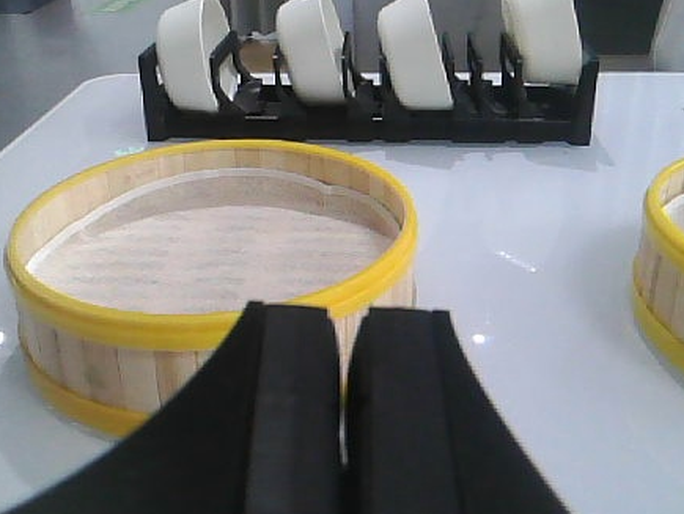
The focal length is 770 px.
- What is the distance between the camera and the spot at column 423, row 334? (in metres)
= 0.108
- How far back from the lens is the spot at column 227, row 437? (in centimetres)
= 8.3
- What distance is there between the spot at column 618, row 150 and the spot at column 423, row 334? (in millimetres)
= 623
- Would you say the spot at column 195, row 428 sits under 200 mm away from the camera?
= Yes.
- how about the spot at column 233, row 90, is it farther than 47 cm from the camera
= Yes.
